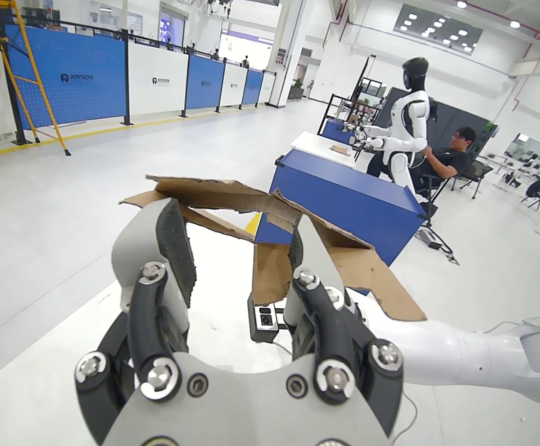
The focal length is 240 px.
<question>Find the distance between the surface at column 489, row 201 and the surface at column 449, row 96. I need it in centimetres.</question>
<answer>292</answer>
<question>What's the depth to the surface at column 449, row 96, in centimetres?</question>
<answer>612</answer>
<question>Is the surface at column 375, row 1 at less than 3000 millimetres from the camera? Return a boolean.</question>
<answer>False</answer>
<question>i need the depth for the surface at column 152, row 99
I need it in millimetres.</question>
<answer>3487</answer>
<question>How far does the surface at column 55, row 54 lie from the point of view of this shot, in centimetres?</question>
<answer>200</answer>
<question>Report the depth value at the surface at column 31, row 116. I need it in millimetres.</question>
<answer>1999</answer>
